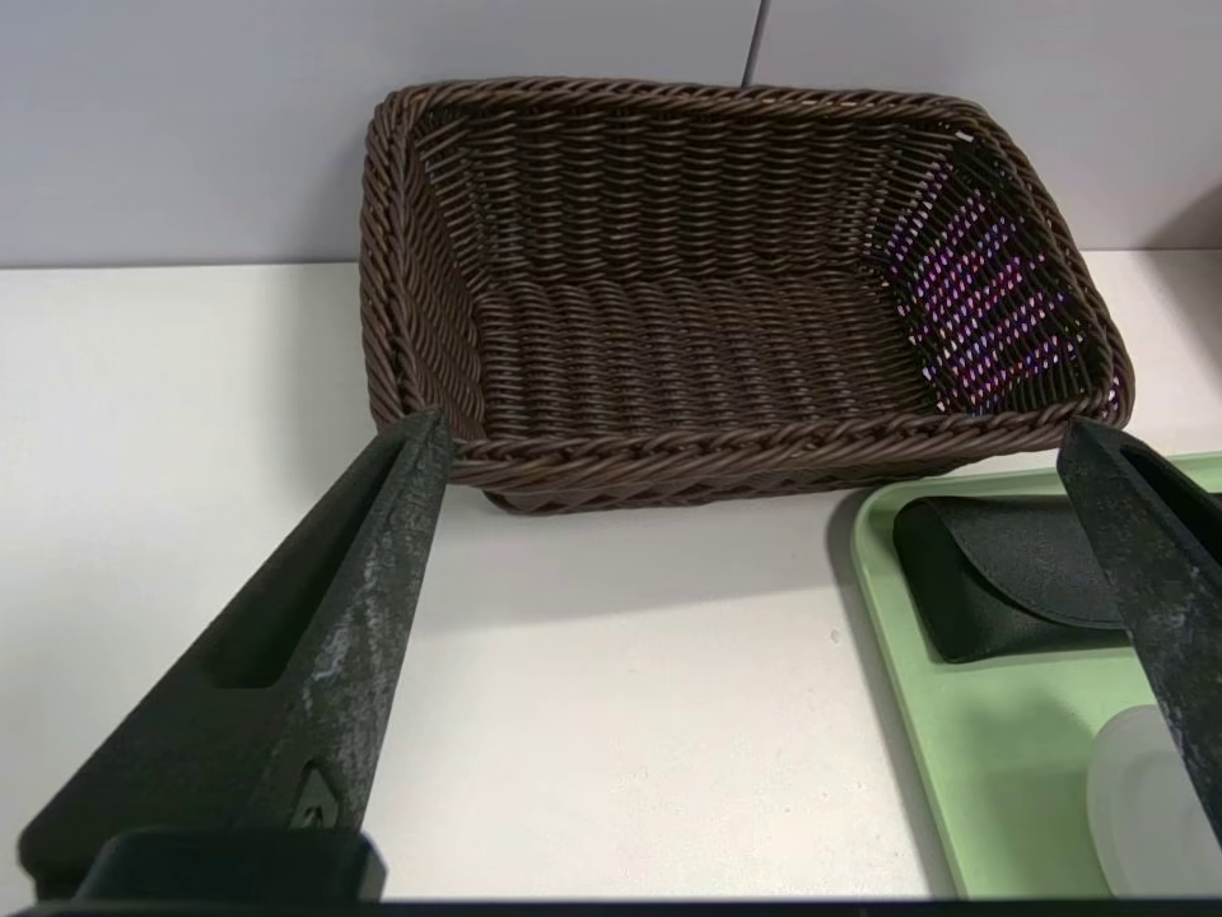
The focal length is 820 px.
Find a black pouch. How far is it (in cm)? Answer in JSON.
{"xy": [1003, 575], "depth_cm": 34.7}
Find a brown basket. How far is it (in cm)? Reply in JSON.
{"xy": [726, 291], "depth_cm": 44.4}
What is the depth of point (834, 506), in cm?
39.4
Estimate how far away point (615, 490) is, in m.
0.36
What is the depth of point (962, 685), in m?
0.35
